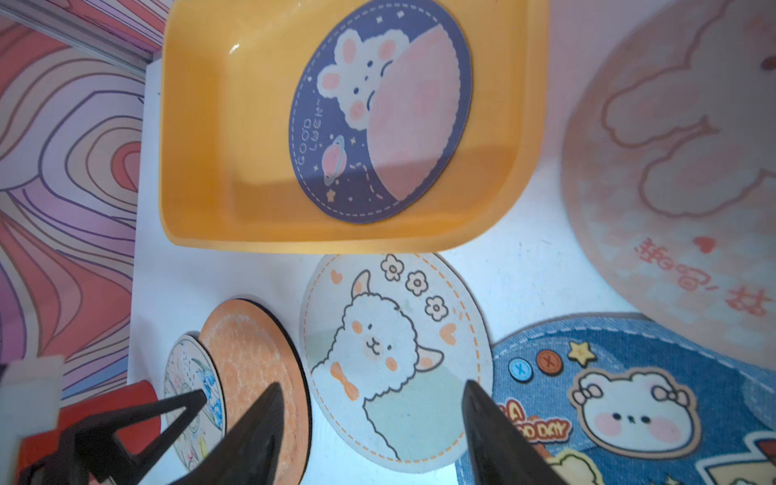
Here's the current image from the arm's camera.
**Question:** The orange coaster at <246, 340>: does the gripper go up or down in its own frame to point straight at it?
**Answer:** Down

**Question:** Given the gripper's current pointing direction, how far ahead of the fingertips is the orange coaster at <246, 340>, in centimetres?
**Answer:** 16.9 centimetres

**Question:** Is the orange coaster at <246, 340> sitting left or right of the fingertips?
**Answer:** Left

